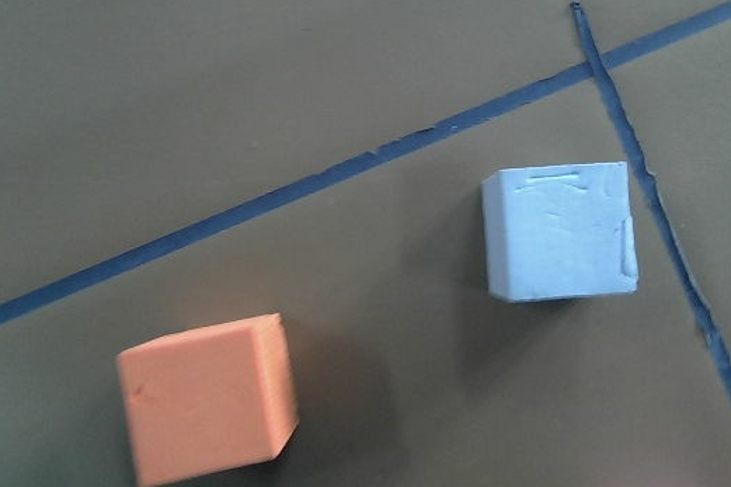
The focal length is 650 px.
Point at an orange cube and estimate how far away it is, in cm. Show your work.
Location: (209, 395)
Edges: (195, 330), (222, 469)
Size in the image = sqrt((222 - 195)**2 + (469 - 330)**2) = 142 px
True size ~ 6.3 cm
Distance = focal length * true size / size in the image = 650 * 6.3 / 142 = 28.8 cm
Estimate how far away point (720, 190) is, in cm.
36.1
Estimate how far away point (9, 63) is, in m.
0.36
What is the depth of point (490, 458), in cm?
35.1
